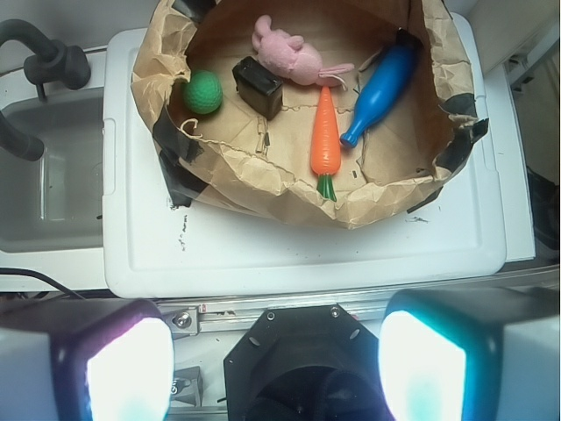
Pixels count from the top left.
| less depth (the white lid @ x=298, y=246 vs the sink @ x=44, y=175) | The white lid. |
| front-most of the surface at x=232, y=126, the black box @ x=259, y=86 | The black box @ x=259, y=86. |
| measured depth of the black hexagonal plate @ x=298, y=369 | 19.2 cm. |
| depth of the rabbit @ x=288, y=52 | 26.5 cm. |
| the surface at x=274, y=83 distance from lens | 25.4 cm. |
